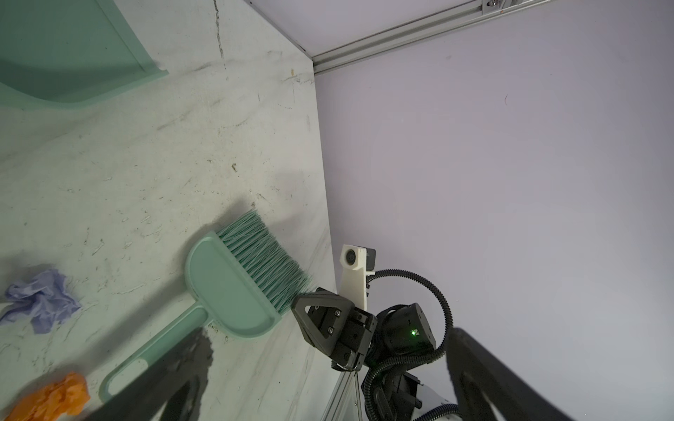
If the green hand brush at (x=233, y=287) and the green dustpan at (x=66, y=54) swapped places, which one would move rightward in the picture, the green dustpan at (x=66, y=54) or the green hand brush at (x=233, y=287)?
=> The green dustpan.
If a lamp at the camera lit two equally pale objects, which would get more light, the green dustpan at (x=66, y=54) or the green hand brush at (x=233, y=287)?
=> The green dustpan.
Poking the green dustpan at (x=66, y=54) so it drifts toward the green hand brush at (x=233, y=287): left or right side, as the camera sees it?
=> Left.
